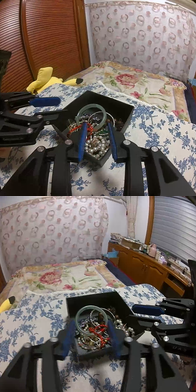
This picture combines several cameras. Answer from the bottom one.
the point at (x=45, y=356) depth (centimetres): 4.9
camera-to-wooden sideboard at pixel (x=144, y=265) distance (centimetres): 131.0
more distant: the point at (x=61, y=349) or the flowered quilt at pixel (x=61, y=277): flowered quilt at pixel (x=61, y=277)
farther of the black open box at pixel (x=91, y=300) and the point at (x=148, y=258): point at (x=148, y=258)
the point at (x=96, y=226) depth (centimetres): 159.1
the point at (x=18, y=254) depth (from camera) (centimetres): 118.1
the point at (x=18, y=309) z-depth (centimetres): 20.6
